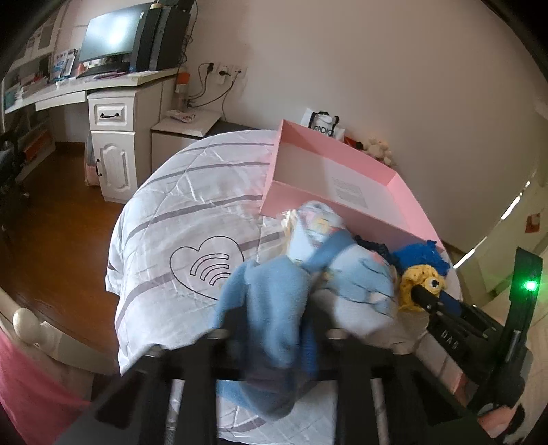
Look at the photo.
<question>Range to the striped white bedspread at (192, 219)?</question>
<answer>Approximately 22.9 centimetres</answer>
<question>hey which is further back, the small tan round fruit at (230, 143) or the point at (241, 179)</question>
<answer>Not in this picture</answer>
